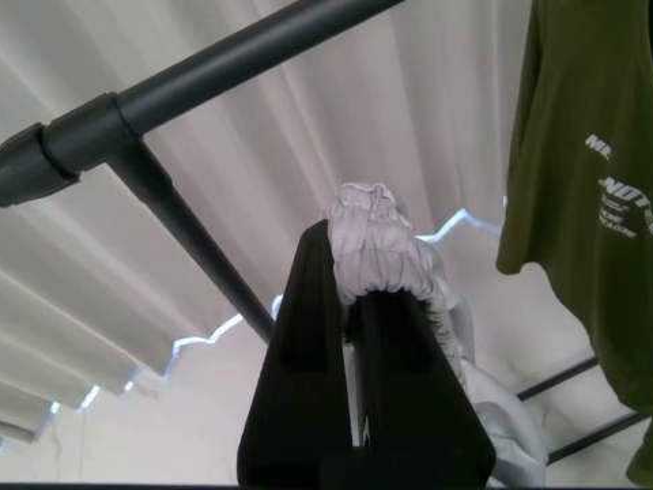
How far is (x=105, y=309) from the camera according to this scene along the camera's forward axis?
49.11 inches

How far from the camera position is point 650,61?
0.370m

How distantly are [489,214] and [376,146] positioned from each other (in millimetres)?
528

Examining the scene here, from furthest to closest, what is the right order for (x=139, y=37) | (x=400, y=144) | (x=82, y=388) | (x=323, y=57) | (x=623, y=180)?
(x=82, y=388) → (x=400, y=144) → (x=323, y=57) → (x=139, y=37) → (x=623, y=180)

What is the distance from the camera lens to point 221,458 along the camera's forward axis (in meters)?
1.256

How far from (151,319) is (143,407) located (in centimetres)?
31.3

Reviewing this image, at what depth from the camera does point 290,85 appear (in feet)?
3.092

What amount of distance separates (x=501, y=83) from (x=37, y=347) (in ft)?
4.765

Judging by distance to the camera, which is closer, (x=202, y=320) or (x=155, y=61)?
(x=155, y=61)

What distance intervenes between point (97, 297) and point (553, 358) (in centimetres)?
124.6

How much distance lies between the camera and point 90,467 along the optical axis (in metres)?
1.346

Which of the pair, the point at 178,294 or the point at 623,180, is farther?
the point at 178,294

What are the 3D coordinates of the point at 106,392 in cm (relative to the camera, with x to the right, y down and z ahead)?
(-77.8, 52.4, 150.2)

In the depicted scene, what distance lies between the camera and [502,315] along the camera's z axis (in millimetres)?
1281

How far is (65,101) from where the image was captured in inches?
32.08

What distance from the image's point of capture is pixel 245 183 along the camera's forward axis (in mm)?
1112

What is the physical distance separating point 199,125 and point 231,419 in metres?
0.872

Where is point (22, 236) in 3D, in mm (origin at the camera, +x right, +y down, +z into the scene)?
(-723, -21, 996)

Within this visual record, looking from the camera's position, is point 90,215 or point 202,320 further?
point 202,320

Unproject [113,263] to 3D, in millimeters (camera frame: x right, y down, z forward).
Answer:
(-572, 50, 1147)

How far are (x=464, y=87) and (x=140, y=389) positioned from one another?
1373 mm

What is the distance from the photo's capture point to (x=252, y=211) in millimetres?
1188

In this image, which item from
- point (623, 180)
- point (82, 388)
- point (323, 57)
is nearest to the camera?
point (623, 180)
